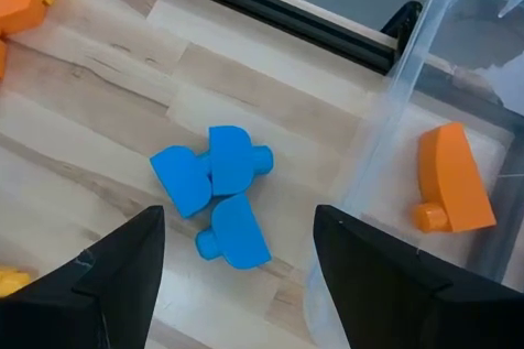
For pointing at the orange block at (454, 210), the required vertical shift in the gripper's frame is down.
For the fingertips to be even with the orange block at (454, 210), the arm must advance 18.2 centimeters.
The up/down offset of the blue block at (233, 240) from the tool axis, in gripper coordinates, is 11.9 centimeters down.
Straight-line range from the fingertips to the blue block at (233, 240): 21.2 centimeters.
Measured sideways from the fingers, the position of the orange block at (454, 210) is 19.9 centimeters right.
